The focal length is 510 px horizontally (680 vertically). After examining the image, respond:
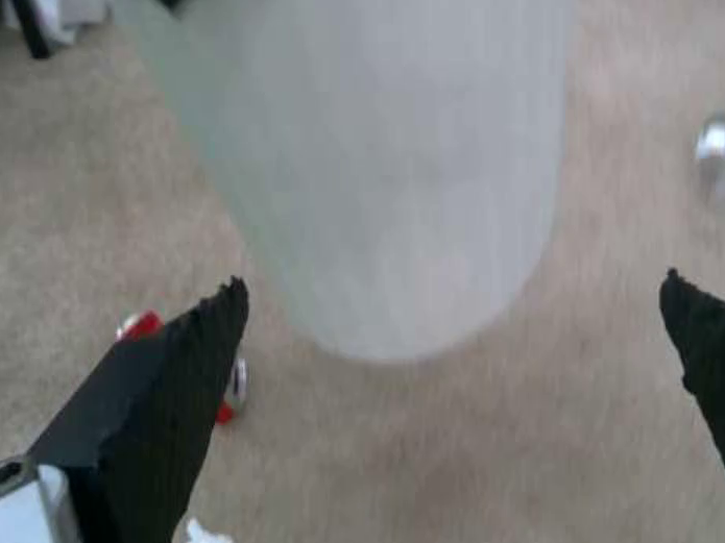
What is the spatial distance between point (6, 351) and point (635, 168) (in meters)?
0.755

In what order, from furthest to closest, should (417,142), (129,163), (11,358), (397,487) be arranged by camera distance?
(129,163) > (11,358) > (397,487) > (417,142)

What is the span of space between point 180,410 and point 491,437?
1.338ft

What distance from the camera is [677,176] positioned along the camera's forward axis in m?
0.663

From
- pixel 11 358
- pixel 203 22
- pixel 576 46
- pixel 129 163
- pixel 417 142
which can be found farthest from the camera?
pixel 576 46

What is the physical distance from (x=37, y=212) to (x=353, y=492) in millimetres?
467

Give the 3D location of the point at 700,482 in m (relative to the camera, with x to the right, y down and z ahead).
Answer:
(0.304, 0.142, 0.421)

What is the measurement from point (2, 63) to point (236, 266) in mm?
513

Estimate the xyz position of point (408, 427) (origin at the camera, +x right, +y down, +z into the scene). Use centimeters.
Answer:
(4.4, 11.0, 47.2)

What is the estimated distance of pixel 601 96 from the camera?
771mm

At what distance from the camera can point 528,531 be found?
0.408 meters

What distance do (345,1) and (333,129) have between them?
3.8 centimetres

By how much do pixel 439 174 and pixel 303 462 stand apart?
0.301 meters

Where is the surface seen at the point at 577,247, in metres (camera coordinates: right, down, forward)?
(0.260, -0.022, 0.594)

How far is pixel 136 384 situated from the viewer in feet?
0.290

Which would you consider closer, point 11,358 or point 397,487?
point 397,487

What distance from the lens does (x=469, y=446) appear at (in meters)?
0.459

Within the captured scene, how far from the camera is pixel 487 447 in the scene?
456 millimetres

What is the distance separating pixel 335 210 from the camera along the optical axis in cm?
21.8

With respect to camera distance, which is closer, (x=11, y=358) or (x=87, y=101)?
(x=11, y=358)

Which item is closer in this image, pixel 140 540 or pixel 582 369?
pixel 140 540

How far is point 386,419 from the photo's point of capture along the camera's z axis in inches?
18.86

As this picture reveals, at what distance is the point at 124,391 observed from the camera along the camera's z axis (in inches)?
3.41
